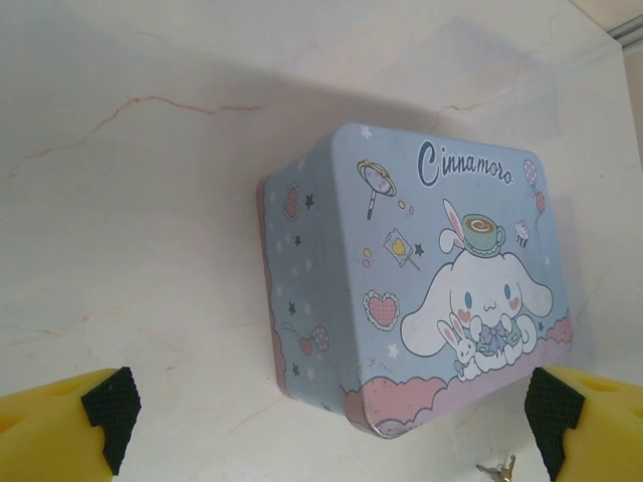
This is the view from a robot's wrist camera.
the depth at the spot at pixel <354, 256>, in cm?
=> 15.5 cm
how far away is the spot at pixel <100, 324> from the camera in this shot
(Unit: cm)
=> 16.8 cm
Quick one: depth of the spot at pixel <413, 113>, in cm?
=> 30.7 cm
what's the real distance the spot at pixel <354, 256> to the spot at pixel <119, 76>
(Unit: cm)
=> 14.3 cm
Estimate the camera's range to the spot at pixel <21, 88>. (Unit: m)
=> 0.165 m
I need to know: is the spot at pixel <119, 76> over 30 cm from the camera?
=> No
